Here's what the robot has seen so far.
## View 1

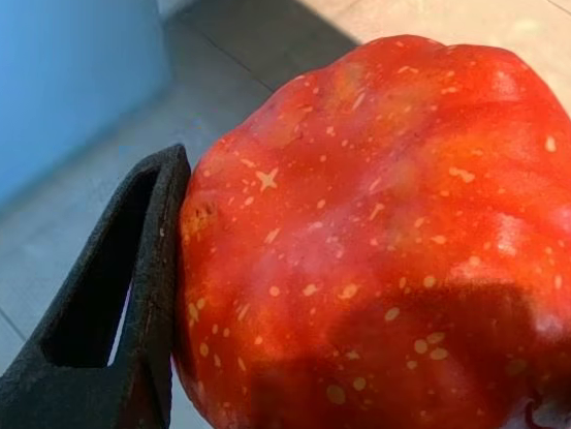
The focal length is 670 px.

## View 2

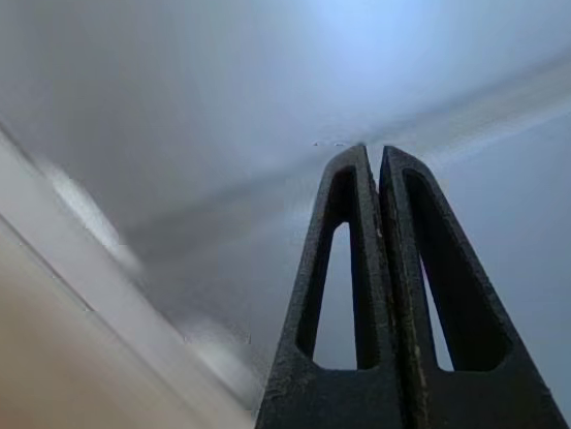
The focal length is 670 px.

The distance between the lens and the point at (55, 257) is 58.2 centimetres.
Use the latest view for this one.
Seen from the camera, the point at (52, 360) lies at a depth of 67.1 centimetres.
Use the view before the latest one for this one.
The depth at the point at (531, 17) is 133.0 centimetres.
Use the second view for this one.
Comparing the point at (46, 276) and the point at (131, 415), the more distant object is the point at (131, 415).
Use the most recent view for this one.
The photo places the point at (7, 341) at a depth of 64.1 centimetres.
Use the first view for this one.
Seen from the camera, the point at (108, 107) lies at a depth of 111.9 centimetres.
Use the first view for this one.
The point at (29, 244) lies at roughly 109.2 centimetres from the camera.
